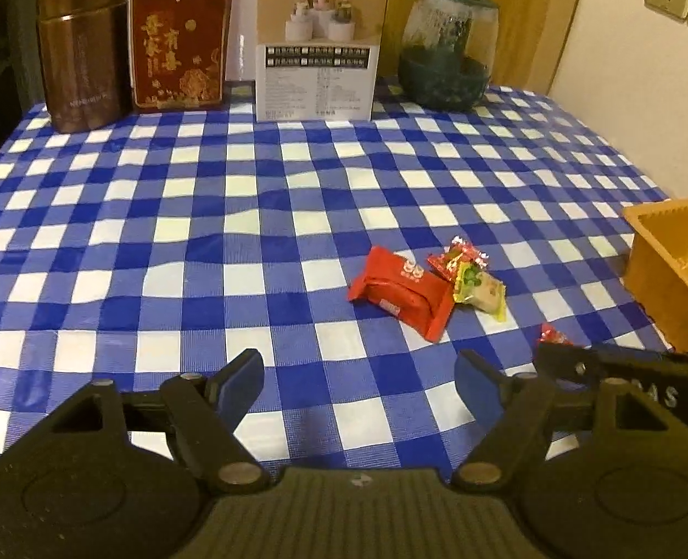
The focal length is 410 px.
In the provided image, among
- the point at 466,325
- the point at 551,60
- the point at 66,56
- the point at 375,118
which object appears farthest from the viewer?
the point at 551,60

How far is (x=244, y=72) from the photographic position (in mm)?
481

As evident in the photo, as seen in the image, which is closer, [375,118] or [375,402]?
[375,402]

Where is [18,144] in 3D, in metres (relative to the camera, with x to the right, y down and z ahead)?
(-0.387, -0.150, 0.349)

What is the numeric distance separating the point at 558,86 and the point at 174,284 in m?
0.719

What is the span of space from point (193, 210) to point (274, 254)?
0.274ft

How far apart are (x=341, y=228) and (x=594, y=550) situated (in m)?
0.292

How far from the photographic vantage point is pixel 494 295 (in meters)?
0.266

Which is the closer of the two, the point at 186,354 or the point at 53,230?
the point at 186,354

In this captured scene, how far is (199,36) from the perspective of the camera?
1.194 feet

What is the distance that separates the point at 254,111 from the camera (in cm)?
44.0

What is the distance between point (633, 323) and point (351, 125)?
35.4cm

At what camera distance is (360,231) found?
1.041ft

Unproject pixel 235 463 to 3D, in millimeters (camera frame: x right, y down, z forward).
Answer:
(-19, 32, 65)

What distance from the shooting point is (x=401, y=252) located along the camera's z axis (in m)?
0.305

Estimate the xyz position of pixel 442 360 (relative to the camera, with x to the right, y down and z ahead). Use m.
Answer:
(0.060, 0.050, 0.243)

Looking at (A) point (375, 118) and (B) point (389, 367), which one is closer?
(B) point (389, 367)

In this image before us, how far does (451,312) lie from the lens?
0.854ft

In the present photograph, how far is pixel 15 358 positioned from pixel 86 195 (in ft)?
0.557

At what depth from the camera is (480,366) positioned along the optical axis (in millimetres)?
123

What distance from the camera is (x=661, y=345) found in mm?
261

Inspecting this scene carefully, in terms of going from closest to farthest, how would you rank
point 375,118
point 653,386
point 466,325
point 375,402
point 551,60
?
point 653,386 → point 375,402 → point 466,325 → point 375,118 → point 551,60

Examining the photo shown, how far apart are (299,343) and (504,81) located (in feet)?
2.004
